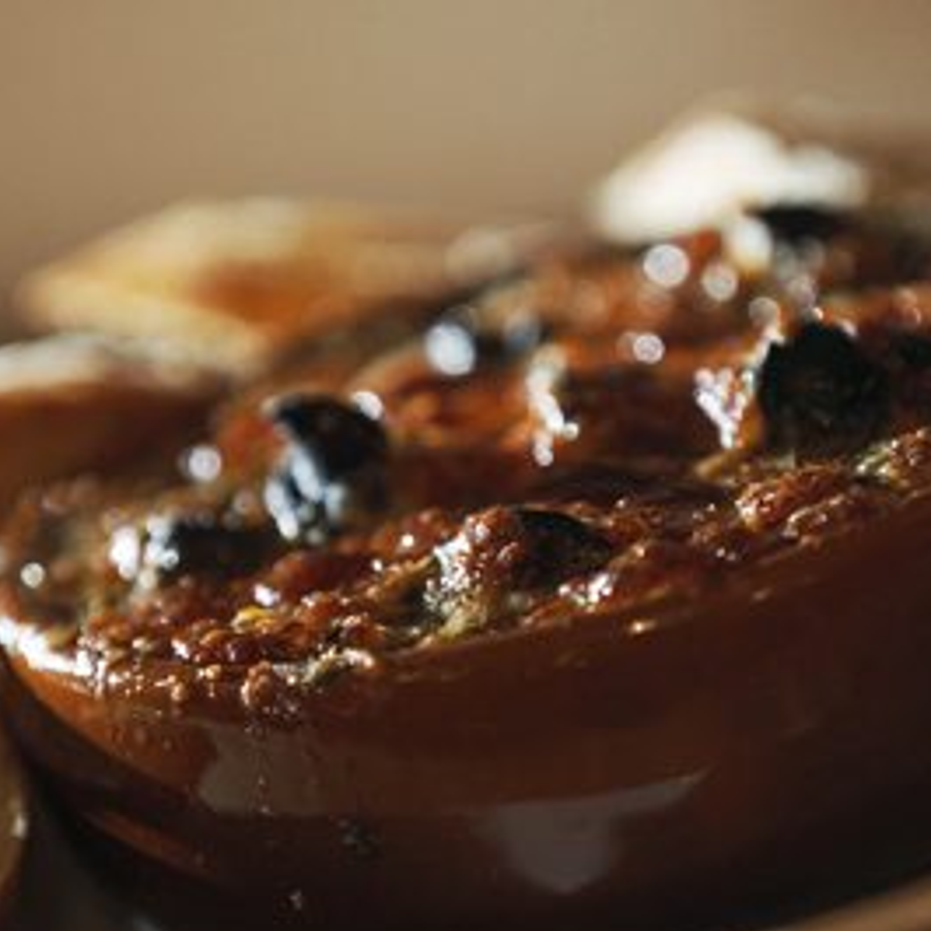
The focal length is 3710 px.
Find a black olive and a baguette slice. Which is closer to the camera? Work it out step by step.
Black olive: at (323, 467), depth ≈ 43.5 cm
Baguette slice: at (246, 278), depth ≈ 58.1 cm
Comparison: 43.5 < 58.1
Closer to the camera: black olive
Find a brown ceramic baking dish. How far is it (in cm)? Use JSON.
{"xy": [771, 652], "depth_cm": 38.3}
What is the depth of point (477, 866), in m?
0.39
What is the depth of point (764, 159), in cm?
57.1
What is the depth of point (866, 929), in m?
0.37
